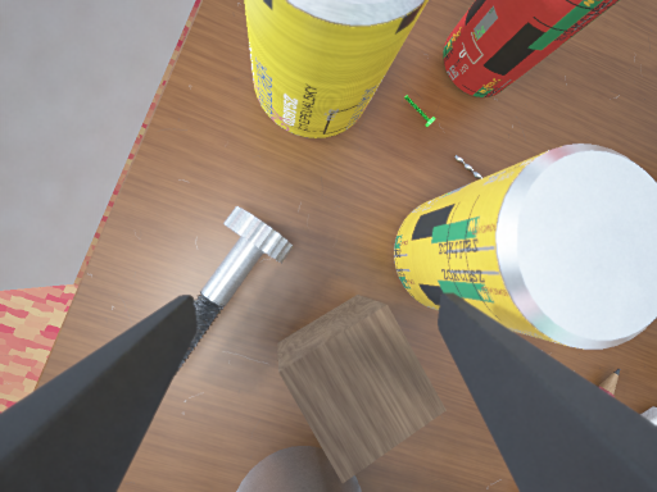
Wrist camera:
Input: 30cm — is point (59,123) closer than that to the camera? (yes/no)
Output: no
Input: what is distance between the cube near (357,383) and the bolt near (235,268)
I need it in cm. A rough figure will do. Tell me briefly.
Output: ~8cm
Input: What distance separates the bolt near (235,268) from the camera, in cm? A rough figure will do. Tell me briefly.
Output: About 18cm.
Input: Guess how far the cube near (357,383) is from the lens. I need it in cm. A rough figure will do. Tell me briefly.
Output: About 15cm.
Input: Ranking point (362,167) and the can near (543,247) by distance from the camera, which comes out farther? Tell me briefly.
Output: That would be point (362,167).
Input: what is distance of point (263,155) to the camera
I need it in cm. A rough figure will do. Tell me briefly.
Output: I'd estimate 21cm.
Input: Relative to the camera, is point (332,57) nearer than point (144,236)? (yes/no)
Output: yes
